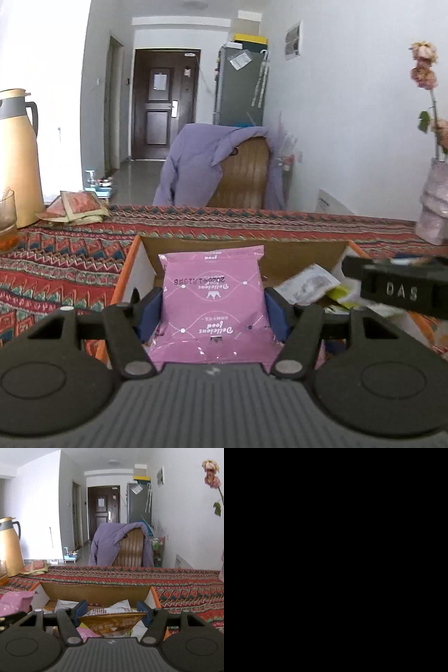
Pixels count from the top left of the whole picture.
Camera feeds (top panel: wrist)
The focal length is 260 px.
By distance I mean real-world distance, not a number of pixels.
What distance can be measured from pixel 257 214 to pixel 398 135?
0.78m

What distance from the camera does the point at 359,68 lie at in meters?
1.05

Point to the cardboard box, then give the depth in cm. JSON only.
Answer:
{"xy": [302, 255], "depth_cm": 38.4}

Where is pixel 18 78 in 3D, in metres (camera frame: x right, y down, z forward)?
(-2.199, -1.610, 1.775)

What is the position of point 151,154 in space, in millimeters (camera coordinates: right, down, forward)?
(-1314, -1285, 4482)

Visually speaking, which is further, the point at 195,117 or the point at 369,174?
the point at 195,117

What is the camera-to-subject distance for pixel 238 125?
2.92 m

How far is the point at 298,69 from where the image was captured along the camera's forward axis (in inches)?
71.84

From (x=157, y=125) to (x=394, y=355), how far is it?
4.79 m

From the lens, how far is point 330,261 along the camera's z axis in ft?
1.30

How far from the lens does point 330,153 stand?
1461 millimetres

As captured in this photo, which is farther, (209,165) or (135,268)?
(209,165)

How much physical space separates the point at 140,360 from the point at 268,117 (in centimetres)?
297.1

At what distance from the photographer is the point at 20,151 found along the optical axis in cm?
40.5

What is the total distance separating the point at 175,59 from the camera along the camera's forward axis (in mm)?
3871

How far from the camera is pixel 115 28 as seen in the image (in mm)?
2564

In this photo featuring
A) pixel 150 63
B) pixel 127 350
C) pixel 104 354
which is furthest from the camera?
pixel 150 63

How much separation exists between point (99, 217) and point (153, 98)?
4.35 meters
